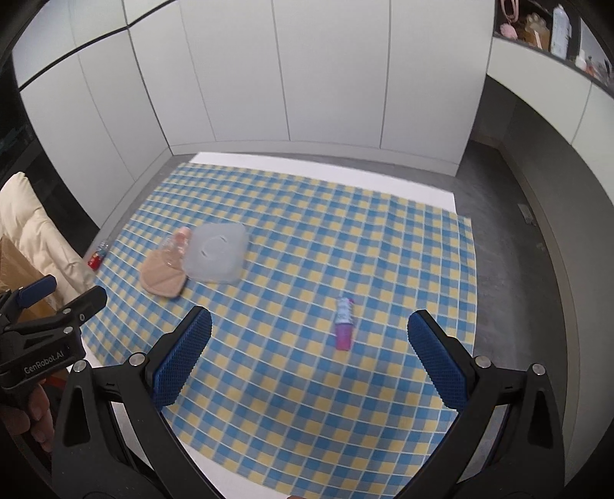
Prompt: Estimate the real-world distance between the surface at <438, 115> and the surface at <330, 243>.
Response: 96.1 cm

Prompt: Depth ordering question: the small purple-capped tube located at <344, 323> in front of the surface at <230, 80> relative to the camera? Reply YES or NO.
Response: YES

Prompt: depth from camera for the blue-and-yellow checked cloth located at <307, 384>
Response: 20.8 cm

Prompt: Which sits closer to the camera, the surface at <271, 379> or the surface at <348, 190>, in this frame?
Response: The surface at <271, 379>

Prompt: What's the distance between the blue-and-yellow checked cloth located at <307, 384> and the small purple-capped tube located at <344, 323>?
Response: 7.4 cm

Prompt: So how far away from us is the surface at <469, 277> in this picture?
Response: 26.1 cm

